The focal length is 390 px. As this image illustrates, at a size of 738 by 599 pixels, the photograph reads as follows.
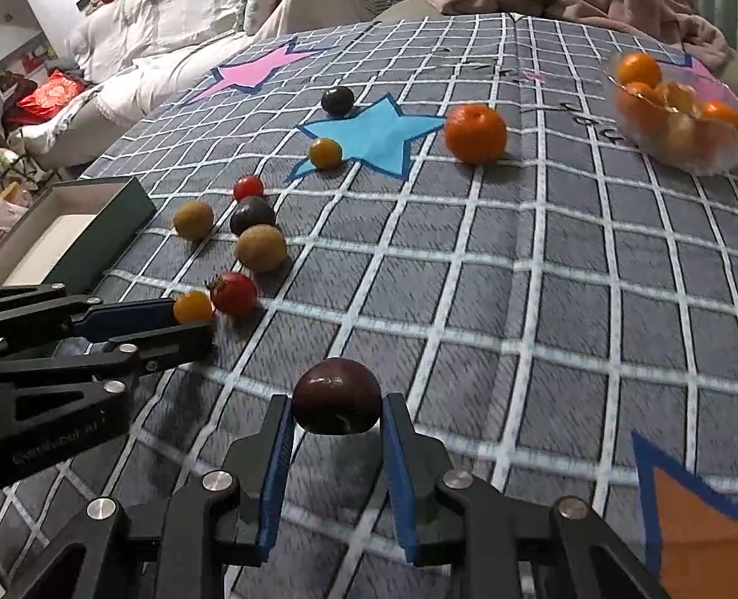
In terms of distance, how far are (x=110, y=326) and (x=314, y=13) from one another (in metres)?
0.966

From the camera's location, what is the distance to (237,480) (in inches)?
2.84

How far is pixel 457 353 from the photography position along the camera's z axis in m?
0.152

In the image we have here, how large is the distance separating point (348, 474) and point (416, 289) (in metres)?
0.086

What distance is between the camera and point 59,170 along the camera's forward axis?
2.044 meters

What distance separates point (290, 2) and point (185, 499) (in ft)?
3.521

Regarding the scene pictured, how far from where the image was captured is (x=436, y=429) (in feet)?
0.441

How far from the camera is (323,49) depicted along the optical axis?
46.6 centimetres

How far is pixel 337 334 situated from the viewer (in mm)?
171

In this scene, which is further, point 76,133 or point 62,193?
point 76,133

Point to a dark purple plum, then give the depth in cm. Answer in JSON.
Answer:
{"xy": [336, 397], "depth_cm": 11.3}

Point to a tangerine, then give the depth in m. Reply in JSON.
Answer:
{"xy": [475, 132], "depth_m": 0.207}

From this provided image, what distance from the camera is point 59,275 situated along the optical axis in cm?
21.0

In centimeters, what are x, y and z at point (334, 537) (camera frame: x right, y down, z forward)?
(-1.0, 8.2, 11.6)

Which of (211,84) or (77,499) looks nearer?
(77,499)

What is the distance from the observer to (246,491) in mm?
70

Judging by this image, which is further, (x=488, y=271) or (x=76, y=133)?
(x=76, y=133)

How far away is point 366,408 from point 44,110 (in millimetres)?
2865

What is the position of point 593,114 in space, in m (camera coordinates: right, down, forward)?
(0.180, -0.145, 0.246)
